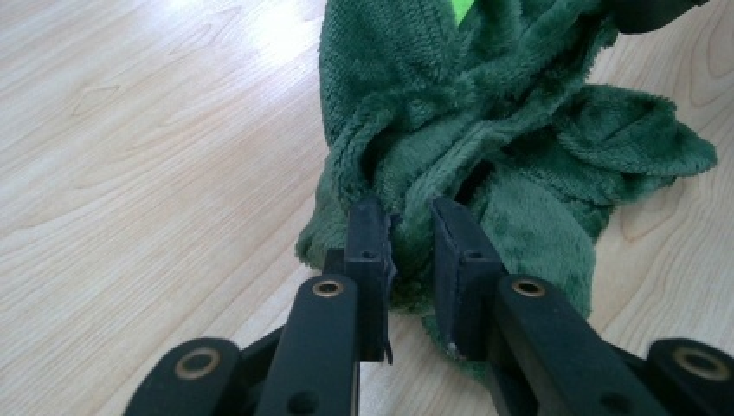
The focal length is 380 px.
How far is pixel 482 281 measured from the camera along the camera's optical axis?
0.07 m

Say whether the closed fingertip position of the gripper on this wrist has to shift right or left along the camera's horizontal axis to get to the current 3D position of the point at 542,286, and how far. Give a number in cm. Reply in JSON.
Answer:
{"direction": "right", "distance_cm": 2.4}

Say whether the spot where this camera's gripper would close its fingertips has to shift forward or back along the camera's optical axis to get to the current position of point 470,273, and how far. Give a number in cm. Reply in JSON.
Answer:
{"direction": "back", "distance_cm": 3.9}

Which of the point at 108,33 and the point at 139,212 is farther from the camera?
the point at 108,33

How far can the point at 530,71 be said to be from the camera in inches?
4.28

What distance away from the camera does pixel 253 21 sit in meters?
0.26

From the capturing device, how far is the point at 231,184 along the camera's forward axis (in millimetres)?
192

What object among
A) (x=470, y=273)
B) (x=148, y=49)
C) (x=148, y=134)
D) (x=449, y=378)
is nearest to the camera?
(x=470, y=273)

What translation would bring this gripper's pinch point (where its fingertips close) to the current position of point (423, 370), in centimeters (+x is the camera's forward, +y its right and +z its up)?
(3.2, 1.2, -5.5)

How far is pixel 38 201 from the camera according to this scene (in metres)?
0.19

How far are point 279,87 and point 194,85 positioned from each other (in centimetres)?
5.4

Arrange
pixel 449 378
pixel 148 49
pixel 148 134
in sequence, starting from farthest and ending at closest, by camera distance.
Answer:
pixel 148 49 → pixel 148 134 → pixel 449 378

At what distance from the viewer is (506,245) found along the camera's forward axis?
135 mm

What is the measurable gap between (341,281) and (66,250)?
6.90 inches

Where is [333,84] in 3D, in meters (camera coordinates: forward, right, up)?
(0.111, -0.010, 0.037)

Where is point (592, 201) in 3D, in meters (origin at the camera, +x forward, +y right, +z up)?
(0.156, 0.094, 0.003)

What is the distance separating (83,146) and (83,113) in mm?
27

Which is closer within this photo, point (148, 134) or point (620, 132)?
point (620, 132)

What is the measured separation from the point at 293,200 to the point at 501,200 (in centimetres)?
9.7

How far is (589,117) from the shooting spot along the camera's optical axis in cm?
15.9

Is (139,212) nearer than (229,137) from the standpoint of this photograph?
Yes

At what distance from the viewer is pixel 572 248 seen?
0.13m

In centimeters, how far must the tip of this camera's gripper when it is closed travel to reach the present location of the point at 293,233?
7.7

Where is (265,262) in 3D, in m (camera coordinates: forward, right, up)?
(0.170, -0.046, -0.025)

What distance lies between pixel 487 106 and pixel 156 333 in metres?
0.16

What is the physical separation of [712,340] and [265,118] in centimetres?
22.7

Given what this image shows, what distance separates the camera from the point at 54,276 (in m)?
0.17
